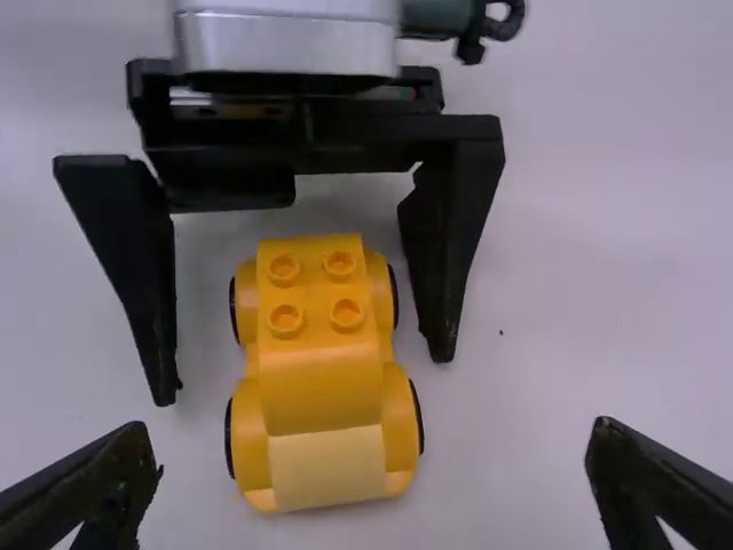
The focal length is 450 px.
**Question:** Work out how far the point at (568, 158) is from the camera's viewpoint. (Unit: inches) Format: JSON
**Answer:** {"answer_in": 9.9}

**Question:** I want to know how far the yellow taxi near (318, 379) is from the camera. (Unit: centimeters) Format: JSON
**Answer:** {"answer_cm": 11.7}

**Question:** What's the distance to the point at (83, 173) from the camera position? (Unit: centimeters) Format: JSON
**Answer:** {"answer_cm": 12.3}

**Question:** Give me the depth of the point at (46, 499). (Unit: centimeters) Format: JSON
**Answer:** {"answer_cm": 6.6}

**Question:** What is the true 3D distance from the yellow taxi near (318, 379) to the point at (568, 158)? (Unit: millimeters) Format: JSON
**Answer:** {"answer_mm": 206}

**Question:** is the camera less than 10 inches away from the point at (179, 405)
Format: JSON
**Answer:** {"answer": true}

